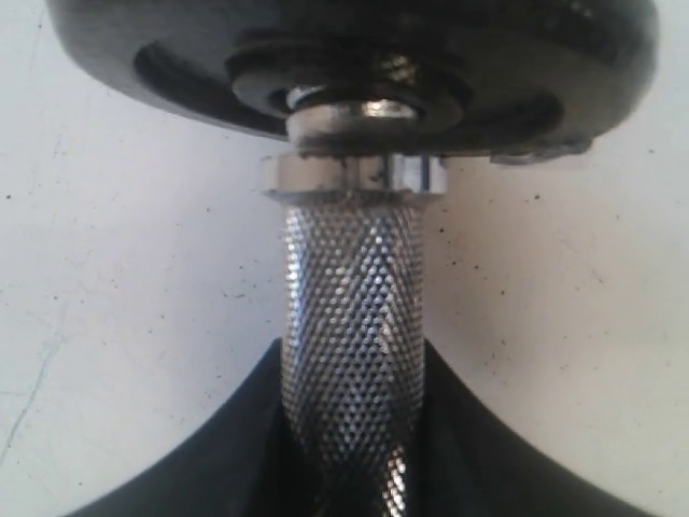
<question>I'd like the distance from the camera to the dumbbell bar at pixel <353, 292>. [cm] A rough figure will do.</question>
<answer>Approx. 8 cm.</answer>
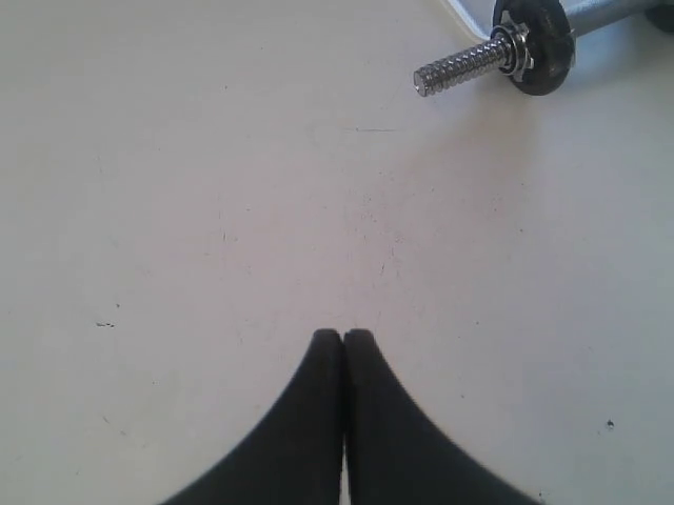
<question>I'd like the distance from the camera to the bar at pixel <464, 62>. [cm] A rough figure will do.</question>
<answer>Approx. 40 cm.</answer>
